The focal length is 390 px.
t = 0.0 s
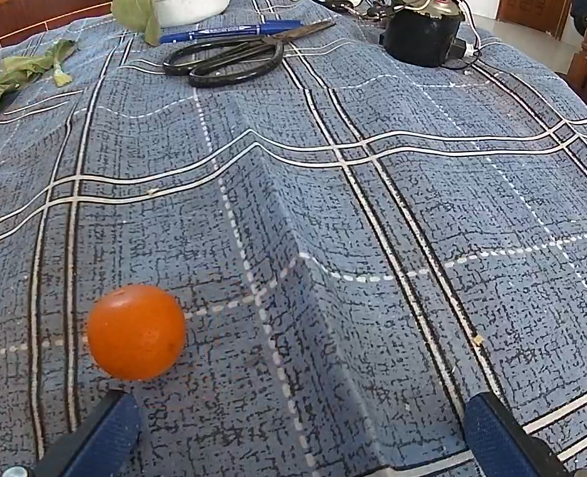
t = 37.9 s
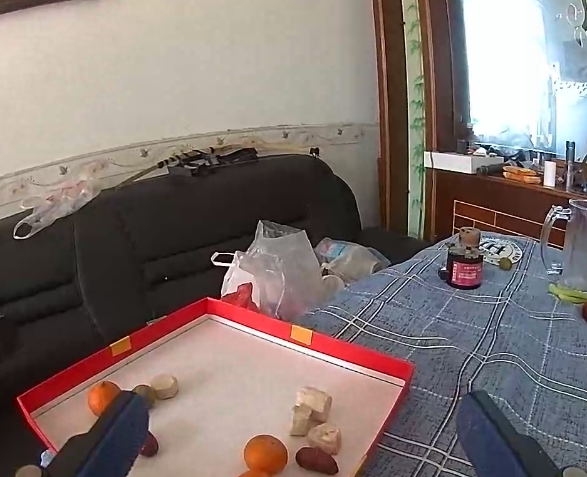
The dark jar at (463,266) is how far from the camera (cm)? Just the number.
54.2
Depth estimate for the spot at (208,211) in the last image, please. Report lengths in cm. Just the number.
121.5
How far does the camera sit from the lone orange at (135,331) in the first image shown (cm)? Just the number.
10.0
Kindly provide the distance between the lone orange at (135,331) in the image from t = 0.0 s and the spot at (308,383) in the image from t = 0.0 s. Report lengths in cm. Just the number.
5.2
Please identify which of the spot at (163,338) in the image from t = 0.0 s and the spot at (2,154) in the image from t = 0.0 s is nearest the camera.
spot at (163,338) in the image from t = 0.0 s
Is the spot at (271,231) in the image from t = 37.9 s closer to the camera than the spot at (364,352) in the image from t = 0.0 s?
No.
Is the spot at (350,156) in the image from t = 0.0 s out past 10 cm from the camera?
Yes.
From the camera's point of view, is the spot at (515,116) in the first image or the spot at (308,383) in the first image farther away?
spot at (515,116) in the first image
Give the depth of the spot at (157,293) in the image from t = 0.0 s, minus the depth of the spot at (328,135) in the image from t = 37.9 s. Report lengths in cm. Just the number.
-162.7
